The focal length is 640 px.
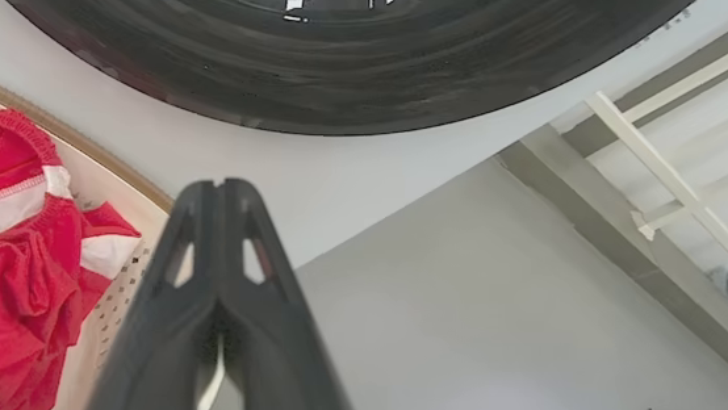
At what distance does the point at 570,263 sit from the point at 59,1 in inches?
60.04

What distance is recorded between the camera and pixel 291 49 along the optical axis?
1.318 ft

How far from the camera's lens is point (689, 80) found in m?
1.677

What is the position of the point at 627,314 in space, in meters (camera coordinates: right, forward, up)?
(0.655, 1.792, -0.271)

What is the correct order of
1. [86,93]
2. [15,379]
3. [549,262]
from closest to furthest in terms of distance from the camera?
[15,379], [86,93], [549,262]

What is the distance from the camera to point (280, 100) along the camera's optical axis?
0.420 metres

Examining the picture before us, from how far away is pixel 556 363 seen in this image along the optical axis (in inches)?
52.44

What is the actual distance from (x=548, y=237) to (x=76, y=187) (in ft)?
4.455

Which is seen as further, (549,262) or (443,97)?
(549,262)

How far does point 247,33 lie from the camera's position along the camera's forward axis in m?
0.393

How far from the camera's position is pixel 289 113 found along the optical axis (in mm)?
429

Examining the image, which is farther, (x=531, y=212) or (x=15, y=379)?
(x=531, y=212)

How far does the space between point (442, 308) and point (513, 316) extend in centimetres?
24.3

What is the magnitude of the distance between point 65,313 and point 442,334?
763 mm

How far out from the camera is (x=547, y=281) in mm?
1517

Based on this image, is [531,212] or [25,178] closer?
[25,178]

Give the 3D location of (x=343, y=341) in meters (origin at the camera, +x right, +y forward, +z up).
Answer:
(-0.027, 0.859, -0.175)

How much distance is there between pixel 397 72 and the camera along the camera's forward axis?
1.358 ft

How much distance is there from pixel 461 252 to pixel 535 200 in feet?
1.784

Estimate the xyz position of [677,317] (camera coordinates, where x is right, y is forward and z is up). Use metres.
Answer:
(0.899, 2.085, -0.319)

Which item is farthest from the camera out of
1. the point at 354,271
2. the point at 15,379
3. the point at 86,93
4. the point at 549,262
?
the point at 549,262

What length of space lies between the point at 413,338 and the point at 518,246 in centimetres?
57.6

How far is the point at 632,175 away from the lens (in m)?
1.895
